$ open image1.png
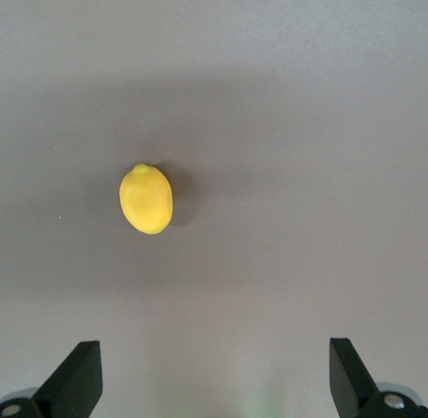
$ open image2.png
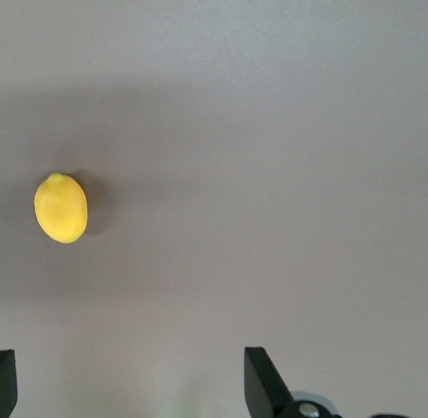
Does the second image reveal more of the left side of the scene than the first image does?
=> no
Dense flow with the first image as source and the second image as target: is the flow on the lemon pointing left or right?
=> left
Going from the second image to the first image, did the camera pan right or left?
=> left
